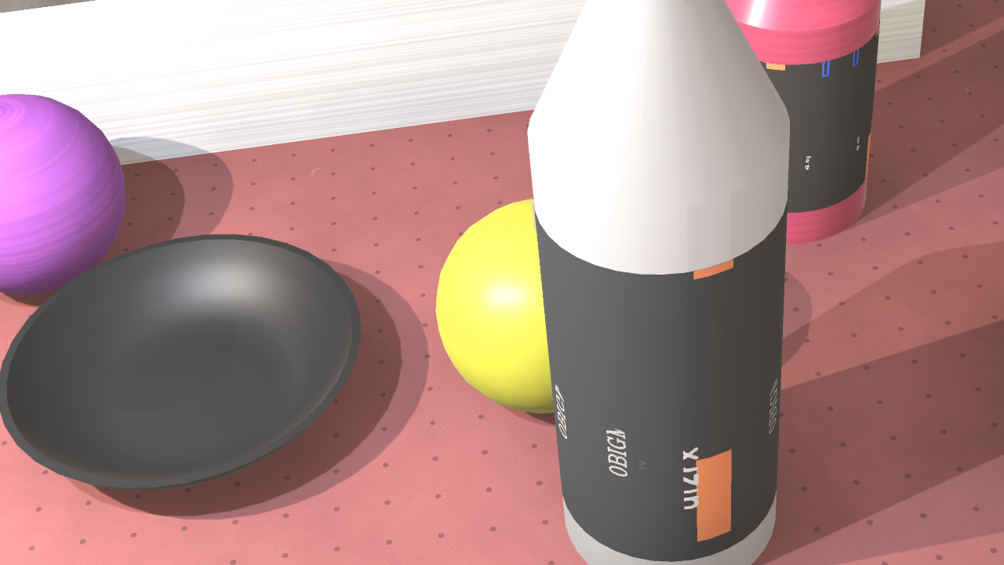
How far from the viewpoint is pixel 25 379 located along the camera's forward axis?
530 millimetres

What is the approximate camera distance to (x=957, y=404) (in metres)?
0.51

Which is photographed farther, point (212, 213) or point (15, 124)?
point (212, 213)

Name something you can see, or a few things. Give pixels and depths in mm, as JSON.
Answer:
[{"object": "bowl", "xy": [180, 362], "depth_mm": 551}]

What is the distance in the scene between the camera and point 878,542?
1.538 ft

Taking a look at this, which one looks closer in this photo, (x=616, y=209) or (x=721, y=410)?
(x=616, y=209)

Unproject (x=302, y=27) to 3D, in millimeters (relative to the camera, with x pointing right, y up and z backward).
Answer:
(-79, 101, -618)

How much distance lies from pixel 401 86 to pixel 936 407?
256mm

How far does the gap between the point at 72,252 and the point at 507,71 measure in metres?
0.19

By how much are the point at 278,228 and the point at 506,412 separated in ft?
0.46

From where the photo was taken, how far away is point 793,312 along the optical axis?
0.55m

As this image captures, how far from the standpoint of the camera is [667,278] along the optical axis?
38.0cm

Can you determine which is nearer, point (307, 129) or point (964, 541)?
point (964, 541)

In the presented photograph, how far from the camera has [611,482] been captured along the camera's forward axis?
437 millimetres

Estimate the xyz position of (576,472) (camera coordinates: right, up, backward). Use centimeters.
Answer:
(2.1, -5.4, -44.8)

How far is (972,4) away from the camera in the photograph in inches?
26.97

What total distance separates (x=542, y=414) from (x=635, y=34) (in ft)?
0.64

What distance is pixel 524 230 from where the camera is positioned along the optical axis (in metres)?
0.49
